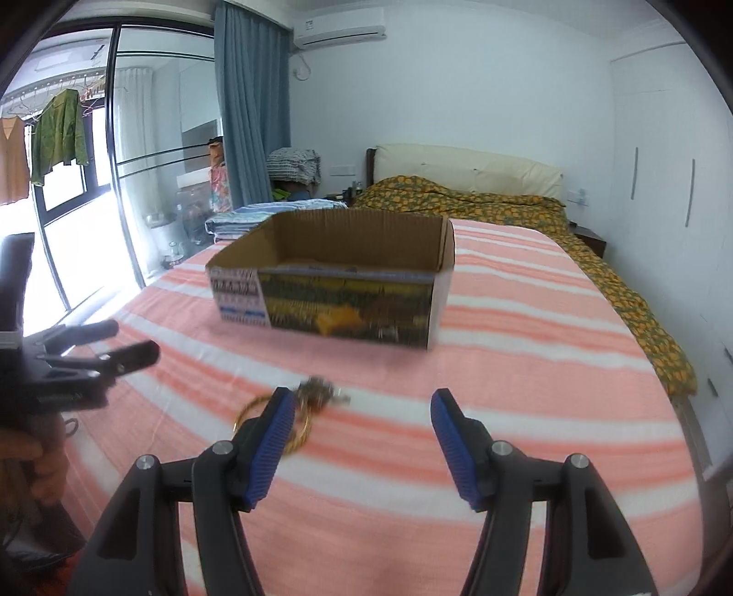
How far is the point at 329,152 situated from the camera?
2365 mm

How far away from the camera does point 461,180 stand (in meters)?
2.003

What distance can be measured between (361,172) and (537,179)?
5.250 feet

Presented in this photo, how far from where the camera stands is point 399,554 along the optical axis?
4.97 inches

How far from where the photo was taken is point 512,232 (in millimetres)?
648

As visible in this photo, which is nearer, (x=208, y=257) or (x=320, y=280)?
(x=320, y=280)

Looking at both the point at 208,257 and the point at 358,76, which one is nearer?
the point at 208,257

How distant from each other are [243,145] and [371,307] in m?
1.924

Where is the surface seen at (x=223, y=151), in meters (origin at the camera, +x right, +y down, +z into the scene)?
(-0.965, -1.160, 1.550)

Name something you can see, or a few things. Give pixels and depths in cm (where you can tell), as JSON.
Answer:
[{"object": "bangle", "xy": [300, 431]}, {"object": "glass sliding door", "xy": [92, 206]}, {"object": "jewelry", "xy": [321, 392], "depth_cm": 23.3}]

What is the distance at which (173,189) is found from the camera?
2326 mm

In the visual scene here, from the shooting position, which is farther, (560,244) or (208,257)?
(560,244)

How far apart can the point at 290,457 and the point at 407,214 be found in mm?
355

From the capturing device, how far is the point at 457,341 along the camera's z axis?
0.973 feet

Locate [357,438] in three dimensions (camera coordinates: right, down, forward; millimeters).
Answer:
(-4, 95, 205)

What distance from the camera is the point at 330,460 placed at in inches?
7.44

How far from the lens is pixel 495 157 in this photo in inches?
74.20

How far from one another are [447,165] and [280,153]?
147.4cm
